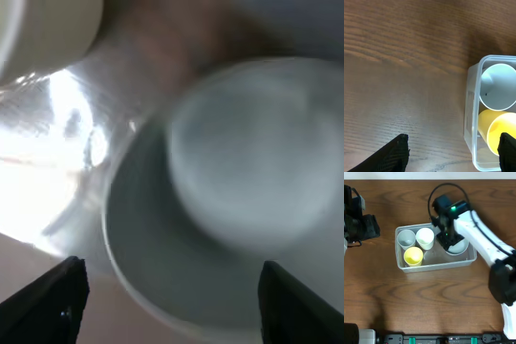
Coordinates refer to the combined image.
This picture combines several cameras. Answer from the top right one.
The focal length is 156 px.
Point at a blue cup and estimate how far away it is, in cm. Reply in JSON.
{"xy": [499, 87], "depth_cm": 31.1}
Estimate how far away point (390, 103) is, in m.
0.309
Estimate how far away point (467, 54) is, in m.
0.333
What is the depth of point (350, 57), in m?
0.290
